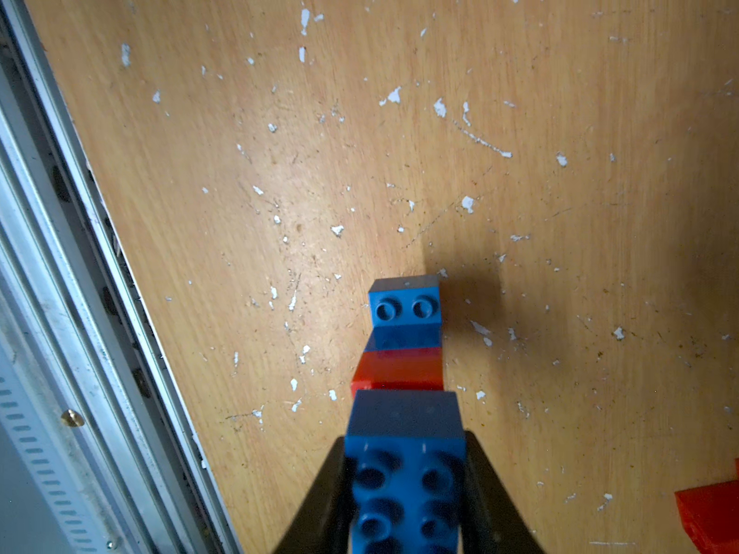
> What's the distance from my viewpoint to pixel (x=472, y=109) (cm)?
15.7 centimeters
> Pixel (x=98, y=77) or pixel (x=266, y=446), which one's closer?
Pixel (x=98, y=77)
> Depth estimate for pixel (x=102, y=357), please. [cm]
25.8 centimeters
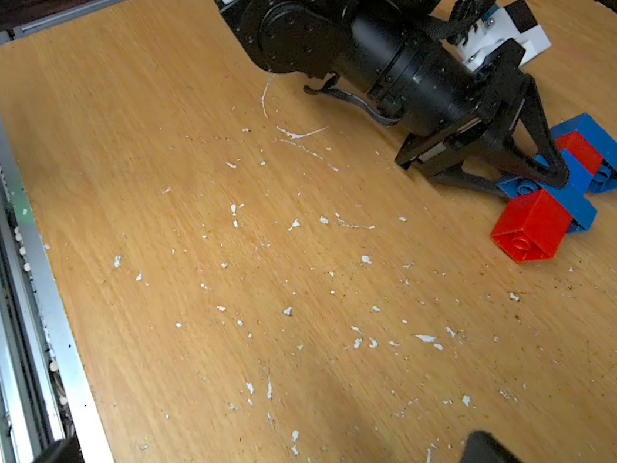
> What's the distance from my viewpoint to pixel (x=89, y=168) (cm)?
36.9 centimeters
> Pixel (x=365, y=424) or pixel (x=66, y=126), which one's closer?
Pixel (x=365, y=424)
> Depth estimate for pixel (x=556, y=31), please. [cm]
50.5 centimeters
